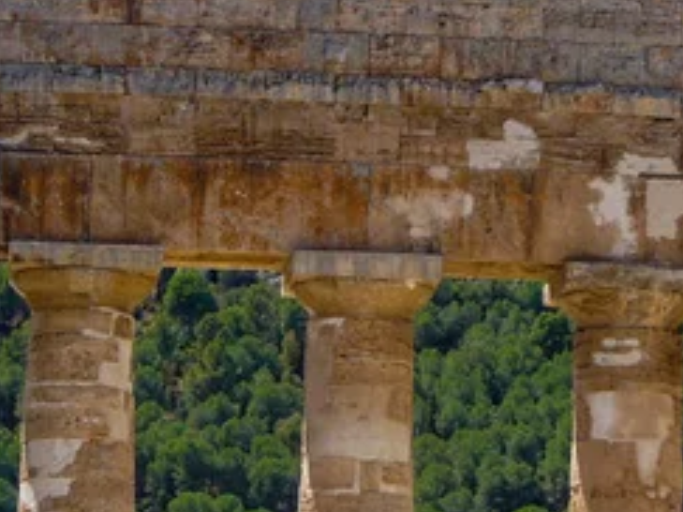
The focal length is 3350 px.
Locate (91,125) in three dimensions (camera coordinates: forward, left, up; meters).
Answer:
(35.39, 2.64, 1.38)

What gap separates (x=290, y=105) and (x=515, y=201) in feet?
8.57

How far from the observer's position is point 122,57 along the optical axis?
1397 inches

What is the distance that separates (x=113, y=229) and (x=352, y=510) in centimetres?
389

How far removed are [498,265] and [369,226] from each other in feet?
5.30

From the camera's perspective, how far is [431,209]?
3563 cm

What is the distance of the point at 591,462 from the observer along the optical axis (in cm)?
3565

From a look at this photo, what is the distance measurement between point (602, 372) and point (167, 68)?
223 inches

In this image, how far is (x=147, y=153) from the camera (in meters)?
35.4

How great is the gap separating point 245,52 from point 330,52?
89 centimetres

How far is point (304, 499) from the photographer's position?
35.6 metres

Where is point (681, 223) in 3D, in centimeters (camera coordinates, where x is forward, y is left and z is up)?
(3607, -364, 34)

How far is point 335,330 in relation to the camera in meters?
35.6

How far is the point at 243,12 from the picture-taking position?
3561 cm

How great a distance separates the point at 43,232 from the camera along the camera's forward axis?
3529cm

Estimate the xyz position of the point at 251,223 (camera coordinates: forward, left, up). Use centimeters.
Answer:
(3544, 95, 34)

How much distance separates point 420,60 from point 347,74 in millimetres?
808

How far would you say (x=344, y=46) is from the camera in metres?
35.6
